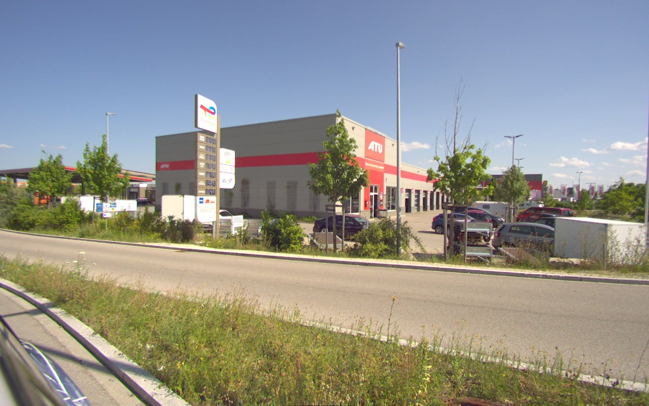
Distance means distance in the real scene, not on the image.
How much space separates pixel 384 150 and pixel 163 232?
2742 centimetres

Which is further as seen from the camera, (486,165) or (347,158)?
(347,158)

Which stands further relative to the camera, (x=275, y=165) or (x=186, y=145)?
(x=186, y=145)

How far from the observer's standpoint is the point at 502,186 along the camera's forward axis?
27.5 m

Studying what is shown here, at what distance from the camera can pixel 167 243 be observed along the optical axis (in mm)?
14300

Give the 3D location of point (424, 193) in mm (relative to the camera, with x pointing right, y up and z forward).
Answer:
(18555, 1527, 59785)

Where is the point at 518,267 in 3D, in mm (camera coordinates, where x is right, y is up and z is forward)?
(5105, -1641, 8665)

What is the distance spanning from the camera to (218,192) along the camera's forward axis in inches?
620

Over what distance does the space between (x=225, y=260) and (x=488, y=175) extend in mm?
8303

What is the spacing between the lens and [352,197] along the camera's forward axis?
1282 centimetres

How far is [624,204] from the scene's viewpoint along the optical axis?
123 feet

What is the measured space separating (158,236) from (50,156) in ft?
52.0

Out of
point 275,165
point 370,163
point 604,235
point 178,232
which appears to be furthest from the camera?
point 370,163

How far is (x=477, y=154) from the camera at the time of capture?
991 cm

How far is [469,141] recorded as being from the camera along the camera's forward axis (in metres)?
10.7

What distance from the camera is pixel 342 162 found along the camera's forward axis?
12.6 metres

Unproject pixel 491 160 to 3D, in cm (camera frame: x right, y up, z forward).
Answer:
(529, 122, 1035)

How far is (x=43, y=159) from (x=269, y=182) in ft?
55.4

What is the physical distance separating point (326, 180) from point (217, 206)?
619cm

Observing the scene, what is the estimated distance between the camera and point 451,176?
34.6 feet

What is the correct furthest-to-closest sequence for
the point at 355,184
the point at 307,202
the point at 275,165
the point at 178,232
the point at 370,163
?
the point at 370,163, the point at 275,165, the point at 307,202, the point at 178,232, the point at 355,184

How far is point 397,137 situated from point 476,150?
2.86 meters
